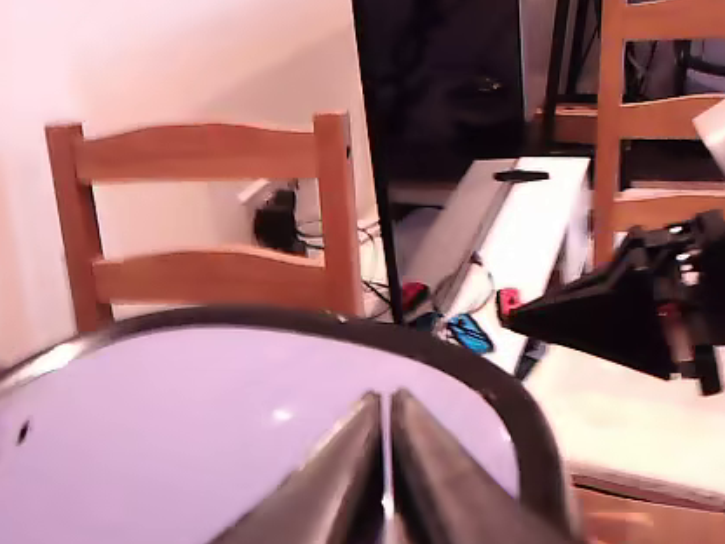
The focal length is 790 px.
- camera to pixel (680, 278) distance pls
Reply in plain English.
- 360 mm or so.
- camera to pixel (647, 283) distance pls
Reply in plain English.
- 361 mm or so.
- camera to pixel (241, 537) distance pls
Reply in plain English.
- 87 mm or so.
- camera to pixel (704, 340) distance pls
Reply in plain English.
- 350 mm or so.
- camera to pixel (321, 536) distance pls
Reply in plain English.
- 87 mm or so.
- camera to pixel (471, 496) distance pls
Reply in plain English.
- 95 mm or so.
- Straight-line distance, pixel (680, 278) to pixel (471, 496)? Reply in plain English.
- Estimated: 296 mm.
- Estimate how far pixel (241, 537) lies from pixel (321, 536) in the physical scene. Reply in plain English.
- ~9 mm
